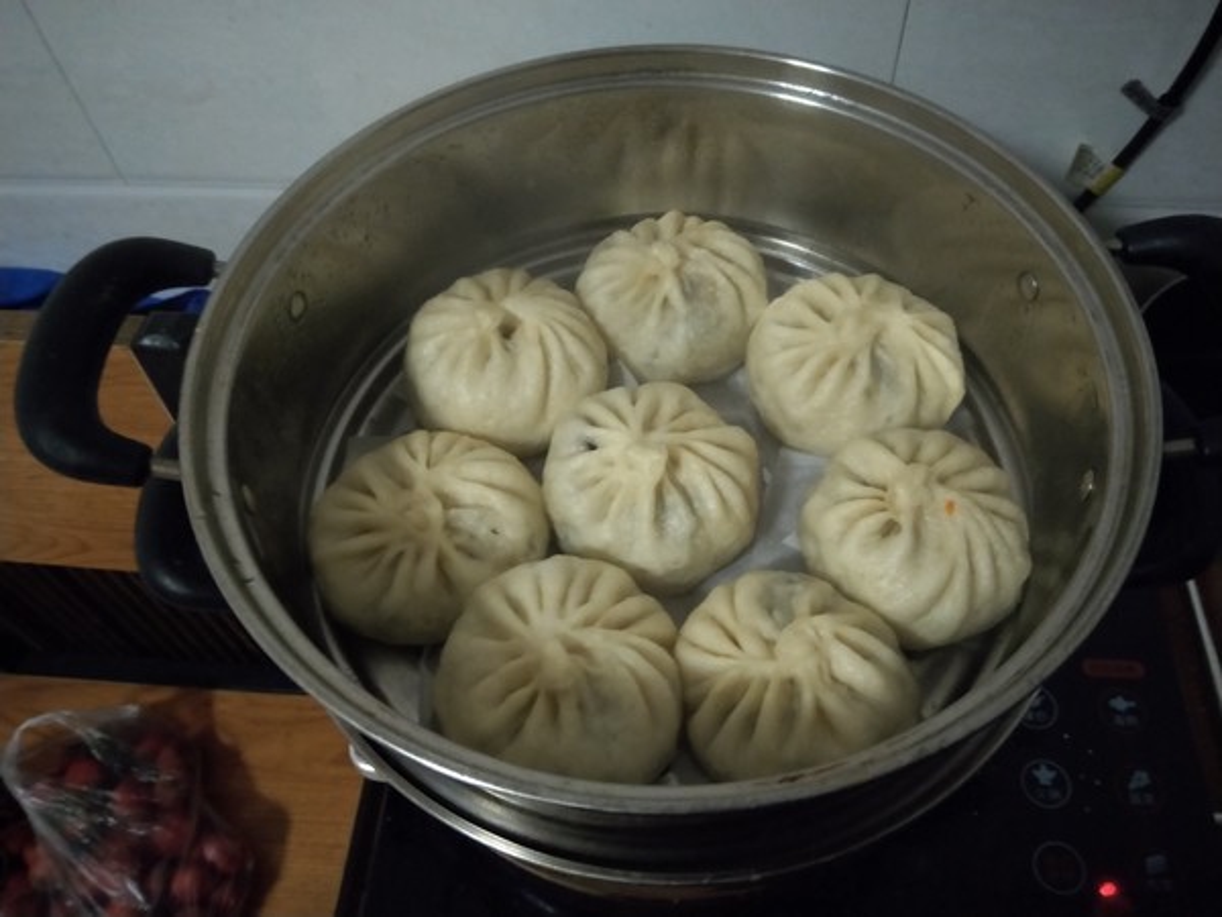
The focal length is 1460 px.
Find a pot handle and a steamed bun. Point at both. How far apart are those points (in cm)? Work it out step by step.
Pot handle: at (86, 351), depth ≈ 45.0 cm
Steamed bun: at (563, 673), depth ≈ 46.3 cm
Gap across the image ≈ 17.8 cm
Depth gap = 46.3 - 45.0 = 1.3 cm
Distance = √(gap across the image² + depth gap²) = √(17.8² + 1.3²) = 17.8 cm
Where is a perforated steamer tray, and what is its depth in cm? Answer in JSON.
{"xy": [730, 398], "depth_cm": 57.9}
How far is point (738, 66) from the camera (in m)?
0.530
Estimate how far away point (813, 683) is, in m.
0.468
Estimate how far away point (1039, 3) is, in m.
0.522
